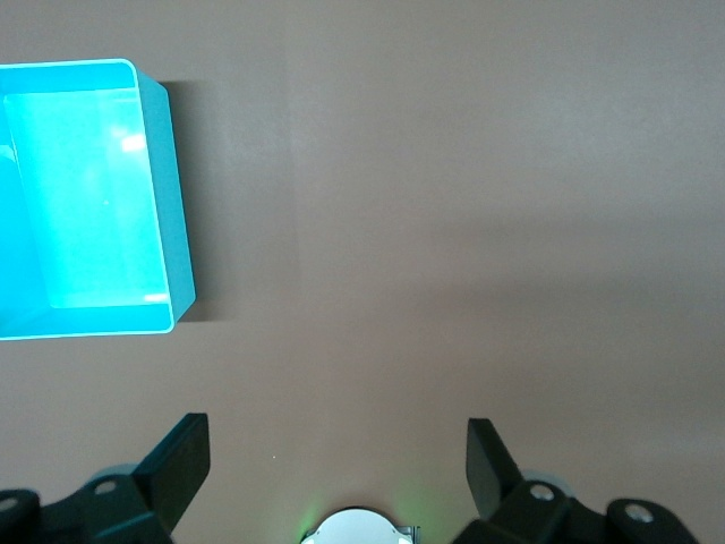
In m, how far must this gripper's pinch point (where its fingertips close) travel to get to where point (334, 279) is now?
0.480

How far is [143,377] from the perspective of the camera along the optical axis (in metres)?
0.675

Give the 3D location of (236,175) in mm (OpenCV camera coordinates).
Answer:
(-179, -140, 605)

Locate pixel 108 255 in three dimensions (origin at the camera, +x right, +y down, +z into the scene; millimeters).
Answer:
(-373, -31, 631)

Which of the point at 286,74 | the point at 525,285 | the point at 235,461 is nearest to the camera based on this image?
the point at 286,74

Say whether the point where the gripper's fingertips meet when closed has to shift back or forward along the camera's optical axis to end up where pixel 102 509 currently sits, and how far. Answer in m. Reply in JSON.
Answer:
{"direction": "back", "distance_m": 0.067}

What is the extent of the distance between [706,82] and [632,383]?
43.7 cm

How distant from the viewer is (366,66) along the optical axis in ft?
1.879

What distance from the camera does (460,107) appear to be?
584mm

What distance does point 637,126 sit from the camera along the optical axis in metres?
0.590

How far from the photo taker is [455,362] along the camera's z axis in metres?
0.669

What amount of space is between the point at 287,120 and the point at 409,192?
191 millimetres

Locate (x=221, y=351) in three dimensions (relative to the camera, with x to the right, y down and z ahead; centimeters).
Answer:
(-22.0, 11.4, 66.5)

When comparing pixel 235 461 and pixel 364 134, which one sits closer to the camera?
pixel 364 134

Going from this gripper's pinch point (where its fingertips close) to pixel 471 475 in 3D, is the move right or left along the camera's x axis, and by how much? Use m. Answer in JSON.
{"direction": "right", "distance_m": 0.044}

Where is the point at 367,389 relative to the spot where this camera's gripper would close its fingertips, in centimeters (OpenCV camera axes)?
(1.3, 11.2, 51.5)

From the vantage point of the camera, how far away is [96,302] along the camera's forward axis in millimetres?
647

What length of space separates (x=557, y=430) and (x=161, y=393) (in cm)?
62.9

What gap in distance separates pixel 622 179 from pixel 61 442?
943 mm

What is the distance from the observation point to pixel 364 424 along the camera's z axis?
0.694 m

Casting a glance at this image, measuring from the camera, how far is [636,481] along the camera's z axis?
0.719m

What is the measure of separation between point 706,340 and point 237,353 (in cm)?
71.3

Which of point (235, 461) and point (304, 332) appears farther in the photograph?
point (235, 461)

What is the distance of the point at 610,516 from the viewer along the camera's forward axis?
0.320 feet

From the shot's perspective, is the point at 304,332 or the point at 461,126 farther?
the point at 304,332

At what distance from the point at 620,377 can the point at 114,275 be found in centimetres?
77.9

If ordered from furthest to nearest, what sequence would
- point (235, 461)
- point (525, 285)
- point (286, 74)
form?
1. point (235, 461)
2. point (525, 285)
3. point (286, 74)
